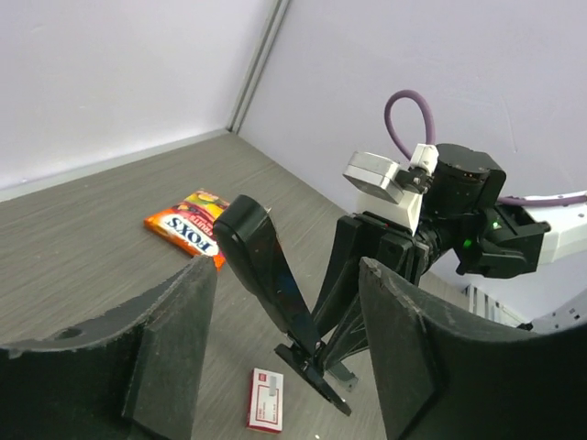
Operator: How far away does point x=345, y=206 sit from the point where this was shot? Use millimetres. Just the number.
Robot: 897
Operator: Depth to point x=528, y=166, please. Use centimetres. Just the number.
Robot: 71.7
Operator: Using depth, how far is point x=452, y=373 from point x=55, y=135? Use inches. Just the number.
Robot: 24.5
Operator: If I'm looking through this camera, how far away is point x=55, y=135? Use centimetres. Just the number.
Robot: 53.0
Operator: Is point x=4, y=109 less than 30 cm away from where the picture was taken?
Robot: no
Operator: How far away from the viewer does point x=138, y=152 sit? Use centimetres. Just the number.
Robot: 69.2
